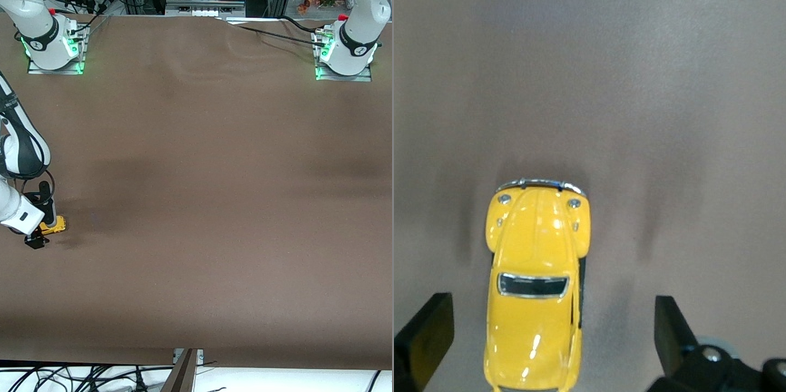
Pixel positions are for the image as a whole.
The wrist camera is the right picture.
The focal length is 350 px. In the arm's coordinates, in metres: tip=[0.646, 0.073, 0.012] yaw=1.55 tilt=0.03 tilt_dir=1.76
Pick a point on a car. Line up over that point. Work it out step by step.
Car: at (535, 291)
Going straight down, the gripper lands at: (557, 303)
Error right in the picture ~ -0.008 m
Error up in the picture ~ 0.016 m
Picture right, in the arm's axes = (cos(yaw), sin(yaw)) = (cos(1.55), sin(1.55)) = (0.021, 1.000)
Picture up, in the arm's axes = (-sin(yaw), cos(yaw)) = (-1.000, 0.021)
Move = error right * picture right + error up * picture up = -0.008 * (0.021, 1.000) + 0.016 * (-1.000, 0.021) = (-0.016, -0.008) m
Goal = tip + move = (0.646, 0.073) + (-0.016, -0.008) = (0.630, 0.065) m
Distance to move = sqrt((-0.016)**2 + (-0.008)**2) = 0.018 m
Lined up before the move (within 0.02 m)? 0.018 < 0.02, so yes
